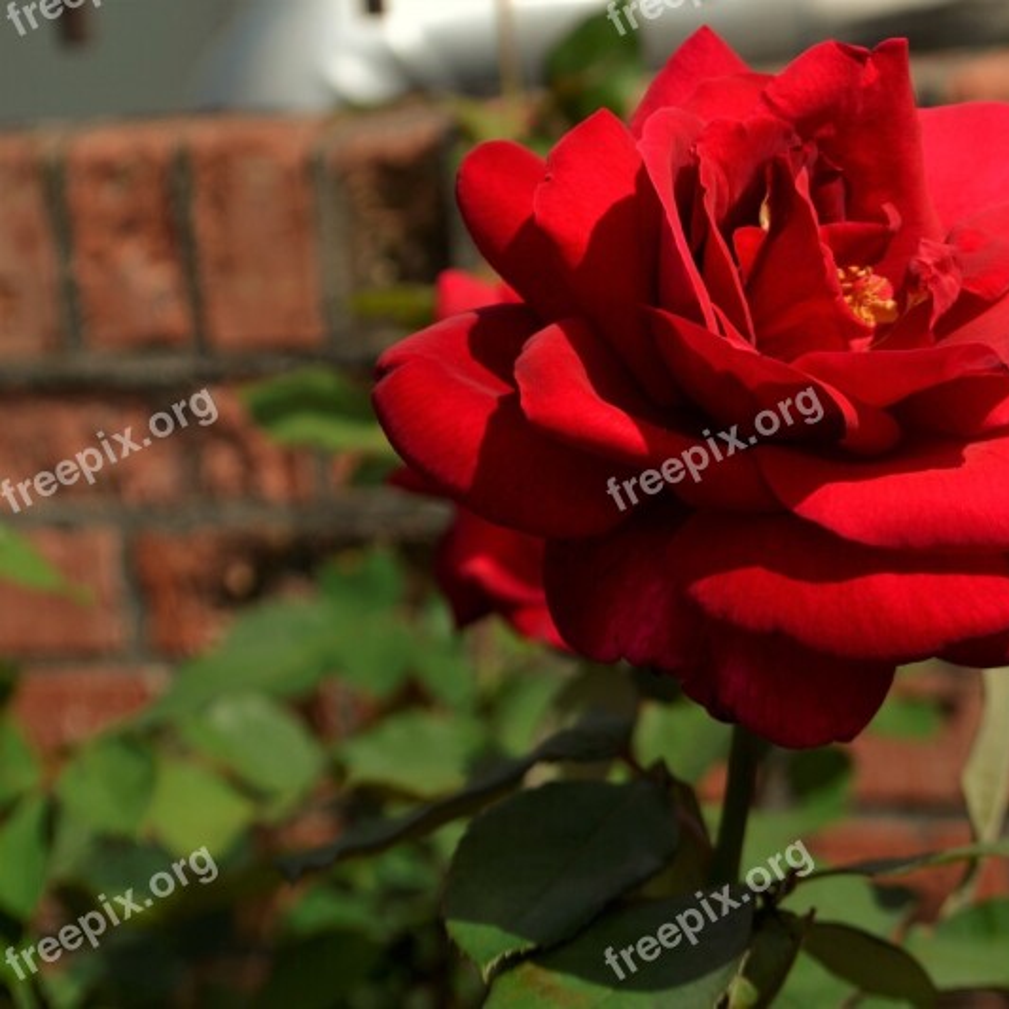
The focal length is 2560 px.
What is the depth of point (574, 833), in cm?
37.6
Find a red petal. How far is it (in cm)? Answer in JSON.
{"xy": [956, 491], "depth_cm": 33.3}
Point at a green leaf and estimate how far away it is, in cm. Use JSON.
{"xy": [470, 799], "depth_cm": 39.0}
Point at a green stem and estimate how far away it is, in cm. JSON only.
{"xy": [737, 803], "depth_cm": 38.4}
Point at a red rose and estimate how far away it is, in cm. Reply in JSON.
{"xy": [767, 320], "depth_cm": 35.6}
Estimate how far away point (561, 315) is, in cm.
36.3
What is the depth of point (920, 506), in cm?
33.1
